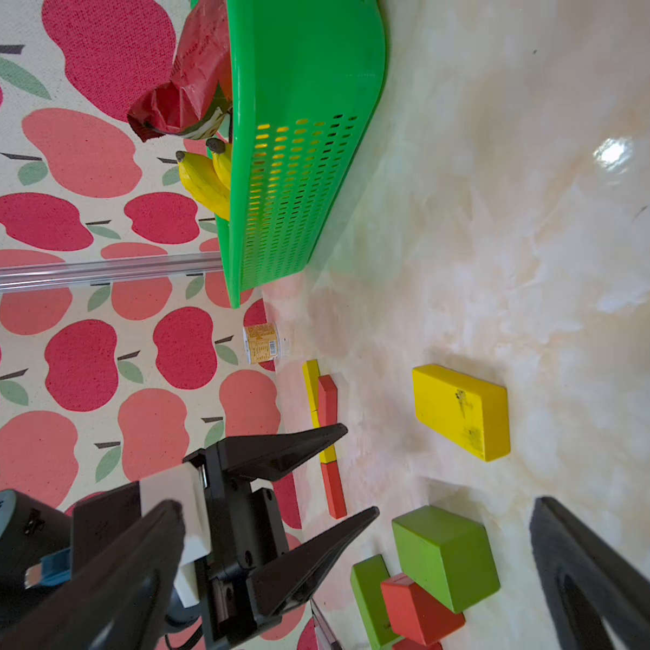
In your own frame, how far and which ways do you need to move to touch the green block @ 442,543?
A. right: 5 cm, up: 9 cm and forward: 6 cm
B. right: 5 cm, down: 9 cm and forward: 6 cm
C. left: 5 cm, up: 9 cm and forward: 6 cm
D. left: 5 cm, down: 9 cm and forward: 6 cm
B. right: 5 cm, down: 9 cm and forward: 6 cm
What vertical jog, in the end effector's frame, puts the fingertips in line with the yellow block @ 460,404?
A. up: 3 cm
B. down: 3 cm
B. down: 3 cm
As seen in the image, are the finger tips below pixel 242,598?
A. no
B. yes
A. no
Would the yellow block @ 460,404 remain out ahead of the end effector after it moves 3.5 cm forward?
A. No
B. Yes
B. Yes
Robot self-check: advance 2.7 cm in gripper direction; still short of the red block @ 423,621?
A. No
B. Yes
B. Yes
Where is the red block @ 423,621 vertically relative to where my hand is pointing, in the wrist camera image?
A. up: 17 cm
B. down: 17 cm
B. down: 17 cm
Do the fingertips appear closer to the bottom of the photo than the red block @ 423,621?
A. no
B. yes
A. no
